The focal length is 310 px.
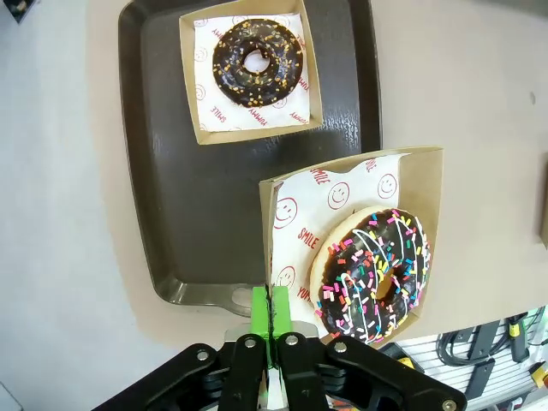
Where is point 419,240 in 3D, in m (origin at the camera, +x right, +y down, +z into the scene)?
(0.090, 0.019, 0.175)

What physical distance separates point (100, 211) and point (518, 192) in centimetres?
58.7

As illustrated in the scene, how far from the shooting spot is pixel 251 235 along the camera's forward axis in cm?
37.6

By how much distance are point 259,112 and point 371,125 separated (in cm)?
12.2

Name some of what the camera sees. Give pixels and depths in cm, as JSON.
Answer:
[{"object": "dark chocolate donut", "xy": [258, 62], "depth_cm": 28.9}]

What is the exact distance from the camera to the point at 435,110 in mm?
320

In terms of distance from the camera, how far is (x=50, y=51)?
1.051ft

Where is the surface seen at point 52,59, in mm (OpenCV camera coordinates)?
(-314, -214, 324)

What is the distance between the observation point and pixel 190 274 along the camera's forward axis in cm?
39.9

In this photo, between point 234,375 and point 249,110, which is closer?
point 234,375

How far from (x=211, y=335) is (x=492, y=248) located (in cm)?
43.3

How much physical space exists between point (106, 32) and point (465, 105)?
46.2 cm

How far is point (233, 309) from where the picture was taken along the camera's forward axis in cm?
38.0

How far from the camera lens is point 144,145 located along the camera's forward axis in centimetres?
34.7

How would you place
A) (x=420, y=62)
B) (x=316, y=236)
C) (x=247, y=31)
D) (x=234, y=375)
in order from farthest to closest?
1. (x=420, y=62)
2. (x=247, y=31)
3. (x=316, y=236)
4. (x=234, y=375)

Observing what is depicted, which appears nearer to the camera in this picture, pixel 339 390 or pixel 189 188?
pixel 339 390

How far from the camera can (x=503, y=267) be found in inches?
14.67

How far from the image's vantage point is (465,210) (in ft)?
1.16
